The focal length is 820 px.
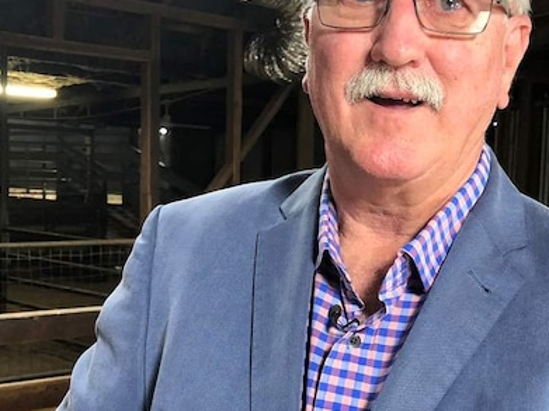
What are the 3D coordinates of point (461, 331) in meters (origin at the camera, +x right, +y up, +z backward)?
(0.23, -0.15, -0.99)

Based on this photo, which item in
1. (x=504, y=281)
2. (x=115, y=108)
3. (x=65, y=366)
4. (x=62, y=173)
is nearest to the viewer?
(x=504, y=281)

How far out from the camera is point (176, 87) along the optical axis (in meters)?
8.66

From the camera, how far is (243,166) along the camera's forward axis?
11861 millimetres

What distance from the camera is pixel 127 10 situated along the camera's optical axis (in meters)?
6.62

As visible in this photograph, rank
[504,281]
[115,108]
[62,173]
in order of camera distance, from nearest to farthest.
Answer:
1. [504,281]
2. [115,108]
3. [62,173]

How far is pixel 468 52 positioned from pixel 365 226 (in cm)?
28

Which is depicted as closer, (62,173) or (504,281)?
(504,281)

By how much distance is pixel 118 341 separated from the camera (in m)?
1.19

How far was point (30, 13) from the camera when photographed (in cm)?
665

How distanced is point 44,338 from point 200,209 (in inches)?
101

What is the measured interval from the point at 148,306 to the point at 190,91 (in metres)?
7.81

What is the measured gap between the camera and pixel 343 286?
1.13m

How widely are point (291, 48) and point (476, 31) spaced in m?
5.97

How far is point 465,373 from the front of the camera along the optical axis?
38.2 inches

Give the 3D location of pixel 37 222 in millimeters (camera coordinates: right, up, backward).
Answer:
(-3593, -265, -12868)

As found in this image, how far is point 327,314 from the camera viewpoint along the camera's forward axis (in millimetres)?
1130

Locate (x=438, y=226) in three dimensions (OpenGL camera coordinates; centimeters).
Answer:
(22, -3, -110)

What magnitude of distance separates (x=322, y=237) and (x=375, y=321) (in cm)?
15

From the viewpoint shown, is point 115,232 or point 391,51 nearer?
point 391,51

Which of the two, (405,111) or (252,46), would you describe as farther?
(252,46)

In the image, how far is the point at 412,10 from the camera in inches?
41.5

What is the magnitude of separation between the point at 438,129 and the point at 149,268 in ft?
1.55
